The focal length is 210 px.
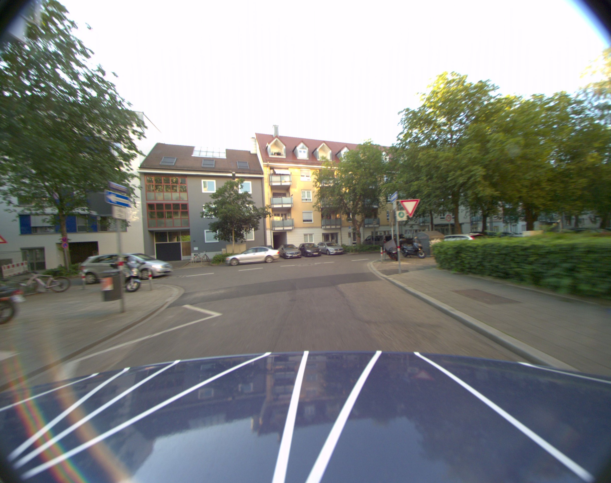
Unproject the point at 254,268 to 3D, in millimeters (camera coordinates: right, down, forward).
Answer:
(-3700, 1689, 15107)

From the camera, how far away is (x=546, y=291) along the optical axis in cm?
482

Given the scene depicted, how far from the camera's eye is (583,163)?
53.3 ft

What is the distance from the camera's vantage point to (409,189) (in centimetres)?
1666

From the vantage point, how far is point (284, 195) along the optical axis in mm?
29305

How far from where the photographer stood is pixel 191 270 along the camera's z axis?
16421 mm

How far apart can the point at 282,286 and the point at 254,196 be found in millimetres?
20592

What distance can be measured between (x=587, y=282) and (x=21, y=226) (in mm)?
35533

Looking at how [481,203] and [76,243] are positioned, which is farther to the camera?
[76,243]

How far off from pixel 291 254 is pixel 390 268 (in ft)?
39.9

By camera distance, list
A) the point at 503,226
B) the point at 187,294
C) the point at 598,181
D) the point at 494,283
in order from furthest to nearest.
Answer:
the point at 503,226
the point at 598,181
the point at 187,294
the point at 494,283

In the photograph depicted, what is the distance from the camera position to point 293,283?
8.37m

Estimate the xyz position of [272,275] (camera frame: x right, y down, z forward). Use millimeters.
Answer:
(-1729, 1635, 10983)

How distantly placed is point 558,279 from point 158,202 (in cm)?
2906

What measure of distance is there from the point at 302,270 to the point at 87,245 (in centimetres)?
2457

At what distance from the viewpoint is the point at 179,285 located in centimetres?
1036

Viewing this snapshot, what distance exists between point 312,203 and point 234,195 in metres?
11.3

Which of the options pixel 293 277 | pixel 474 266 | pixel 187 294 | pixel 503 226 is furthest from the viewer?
pixel 503 226

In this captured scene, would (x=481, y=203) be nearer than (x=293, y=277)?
No

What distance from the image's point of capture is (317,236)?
29316mm

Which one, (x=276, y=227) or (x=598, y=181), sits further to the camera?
(x=276, y=227)

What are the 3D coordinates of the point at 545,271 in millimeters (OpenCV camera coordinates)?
(5405, 616, 4859)

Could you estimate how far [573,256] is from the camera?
426 cm
